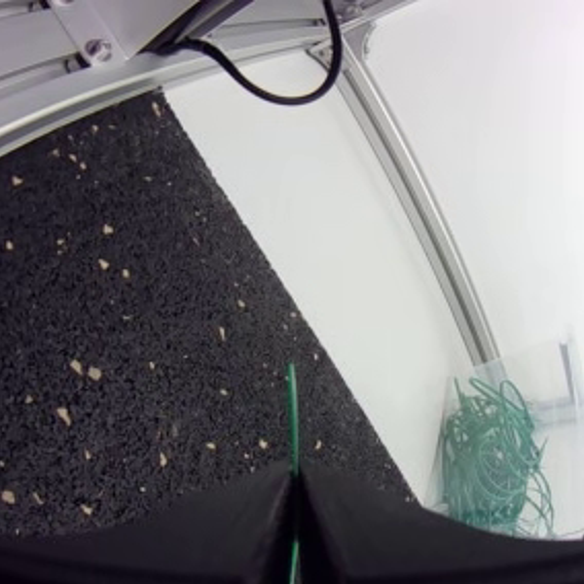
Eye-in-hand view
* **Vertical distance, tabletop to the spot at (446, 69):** 11.3cm
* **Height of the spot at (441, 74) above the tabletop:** 10.4cm
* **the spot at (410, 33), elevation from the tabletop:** 9.4cm
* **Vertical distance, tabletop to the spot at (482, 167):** 10.2cm
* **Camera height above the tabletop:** 16.7cm
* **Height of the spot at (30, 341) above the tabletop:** 0.0cm
